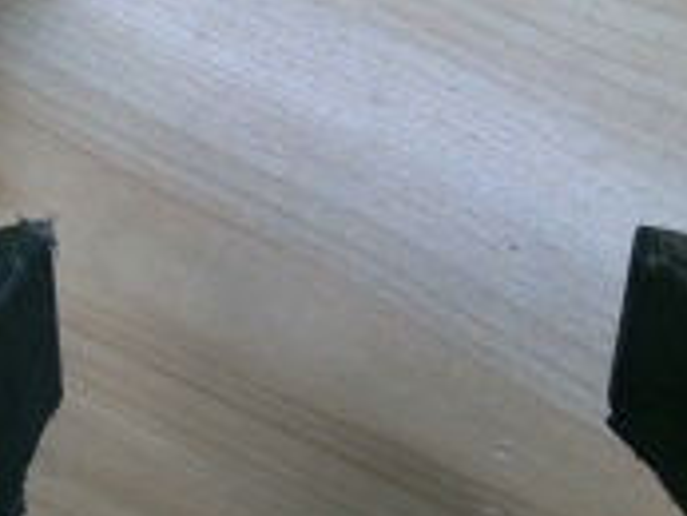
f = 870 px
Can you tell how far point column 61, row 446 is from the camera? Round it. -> 12 centimeters
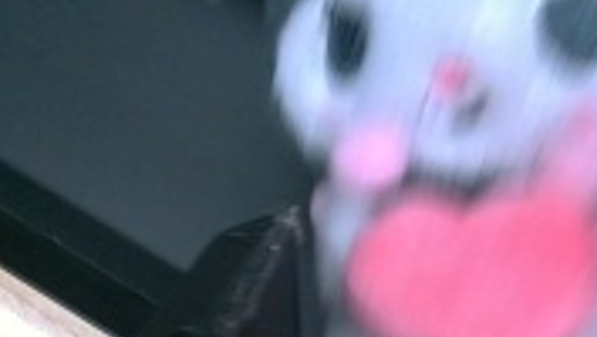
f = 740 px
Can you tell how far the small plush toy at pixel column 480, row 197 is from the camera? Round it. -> 8 centimeters
